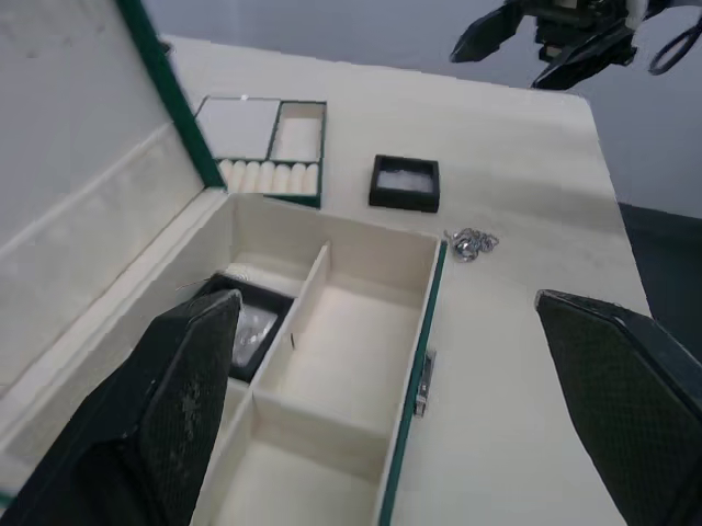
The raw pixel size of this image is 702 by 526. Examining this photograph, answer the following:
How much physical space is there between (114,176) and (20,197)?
0.183ft

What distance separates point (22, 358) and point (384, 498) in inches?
7.22

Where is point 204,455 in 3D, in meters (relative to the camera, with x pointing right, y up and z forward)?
(-0.026, -0.035, 0.077)

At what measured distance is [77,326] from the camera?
0.237m

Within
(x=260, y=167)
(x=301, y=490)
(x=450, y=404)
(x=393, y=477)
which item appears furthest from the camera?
(x=260, y=167)

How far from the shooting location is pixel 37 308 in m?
0.218

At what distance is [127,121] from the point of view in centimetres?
26.9

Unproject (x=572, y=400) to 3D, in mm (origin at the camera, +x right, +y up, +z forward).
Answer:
(44, -28, 86)

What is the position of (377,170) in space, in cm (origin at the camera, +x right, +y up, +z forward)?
(2.8, 9.2, 44.2)

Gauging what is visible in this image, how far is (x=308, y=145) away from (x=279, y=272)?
214 millimetres

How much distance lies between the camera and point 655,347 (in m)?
0.067

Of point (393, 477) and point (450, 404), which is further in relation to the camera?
point (450, 404)

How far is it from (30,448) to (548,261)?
1.230 feet

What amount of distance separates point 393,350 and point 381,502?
130 mm

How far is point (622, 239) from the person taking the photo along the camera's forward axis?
40.7 centimetres

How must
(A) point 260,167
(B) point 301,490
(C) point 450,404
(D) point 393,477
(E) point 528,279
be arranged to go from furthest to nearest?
(A) point 260,167 → (E) point 528,279 → (C) point 450,404 → (B) point 301,490 → (D) point 393,477

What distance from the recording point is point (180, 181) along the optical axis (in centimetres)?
30.9

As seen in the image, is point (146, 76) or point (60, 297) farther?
point (146, 76)

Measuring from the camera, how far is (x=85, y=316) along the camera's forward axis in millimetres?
242

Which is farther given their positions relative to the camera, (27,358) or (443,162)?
(443,162)

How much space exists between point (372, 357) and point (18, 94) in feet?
0.795

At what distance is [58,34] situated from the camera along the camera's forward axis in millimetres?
226

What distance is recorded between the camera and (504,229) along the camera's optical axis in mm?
407
